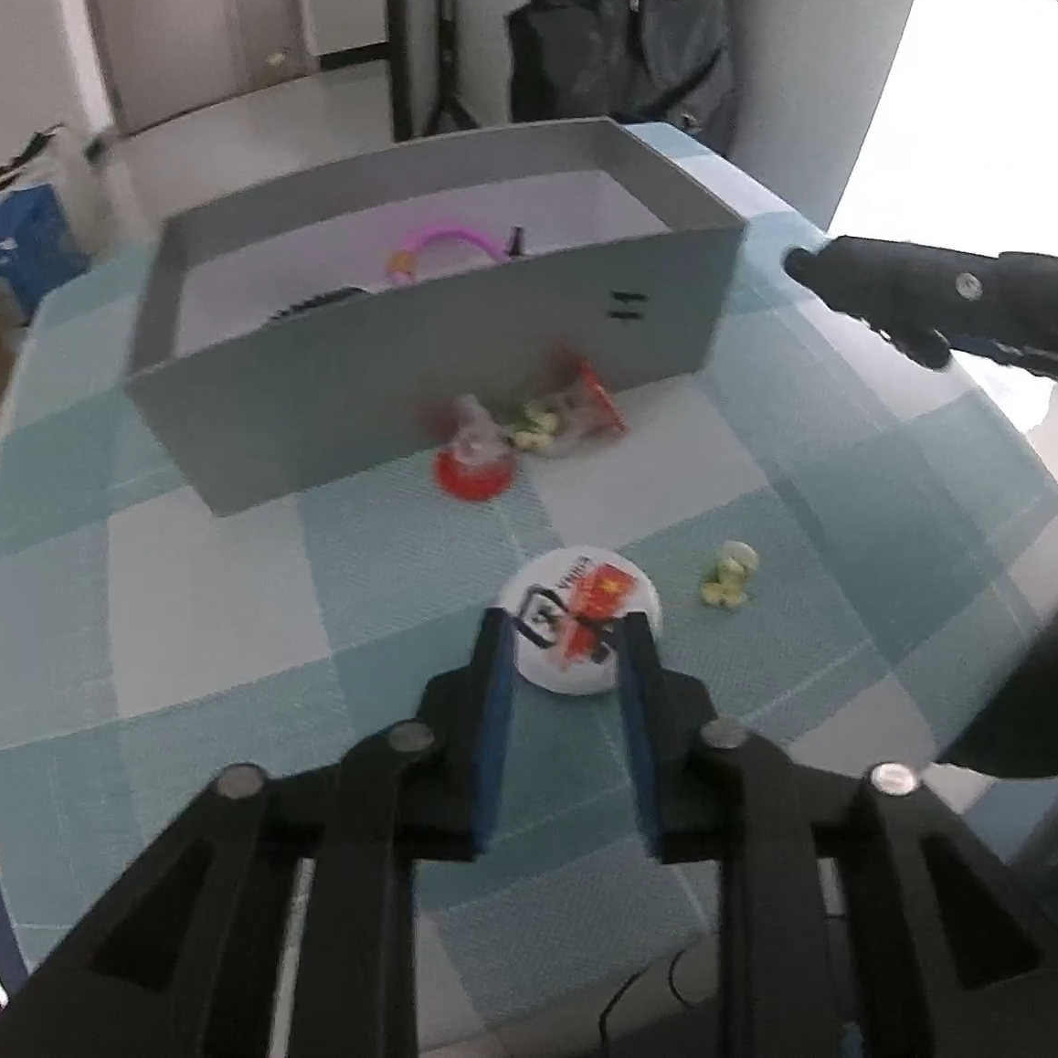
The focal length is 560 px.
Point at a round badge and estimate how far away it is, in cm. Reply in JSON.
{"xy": [567, 602], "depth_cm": 13.2}
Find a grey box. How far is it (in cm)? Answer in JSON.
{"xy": [263, 408], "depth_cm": 13.2}
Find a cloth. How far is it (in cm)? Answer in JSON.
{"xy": [156, 643], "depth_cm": 13.0}
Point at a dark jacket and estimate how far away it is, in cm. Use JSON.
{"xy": [639, 49], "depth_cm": 35.3}
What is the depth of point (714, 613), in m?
0.15
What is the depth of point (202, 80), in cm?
141.6
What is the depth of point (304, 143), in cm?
121.1
